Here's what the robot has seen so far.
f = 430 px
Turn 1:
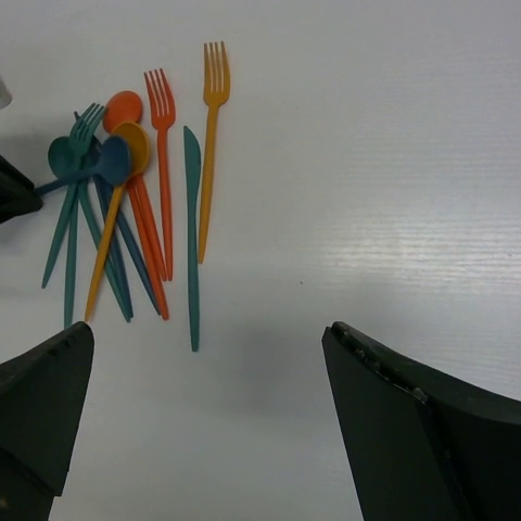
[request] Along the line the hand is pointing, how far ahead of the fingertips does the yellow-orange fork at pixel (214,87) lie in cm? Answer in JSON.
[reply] {"answer_cm": 26.0}
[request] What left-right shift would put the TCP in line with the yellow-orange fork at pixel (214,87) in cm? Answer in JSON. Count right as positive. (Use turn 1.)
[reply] {"right_cm": 0.5}
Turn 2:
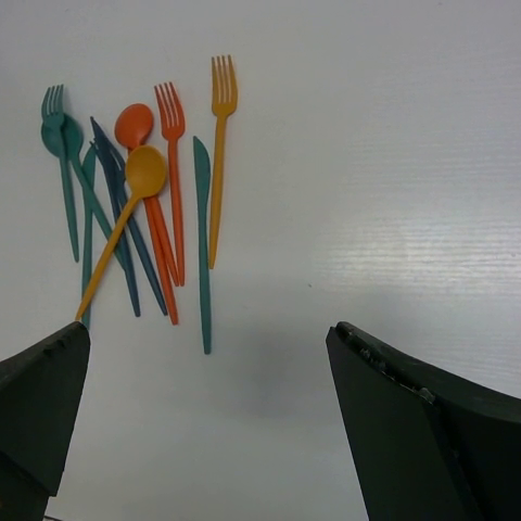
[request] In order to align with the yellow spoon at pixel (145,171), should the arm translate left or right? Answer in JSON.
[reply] {"answer": "left"}
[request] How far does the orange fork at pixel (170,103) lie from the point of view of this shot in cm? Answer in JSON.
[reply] {"answer_cm": 38.2}
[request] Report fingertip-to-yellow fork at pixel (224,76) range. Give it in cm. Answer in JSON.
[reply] {"answer_cm": 28.3}
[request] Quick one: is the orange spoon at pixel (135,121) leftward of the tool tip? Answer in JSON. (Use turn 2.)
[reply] {"answer": true}
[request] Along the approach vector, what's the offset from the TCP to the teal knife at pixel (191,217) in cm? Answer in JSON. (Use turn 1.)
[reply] {"answer_cm": 18.3}
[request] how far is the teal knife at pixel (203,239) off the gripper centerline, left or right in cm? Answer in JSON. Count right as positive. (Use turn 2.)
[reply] {"right_cm": -0.5}
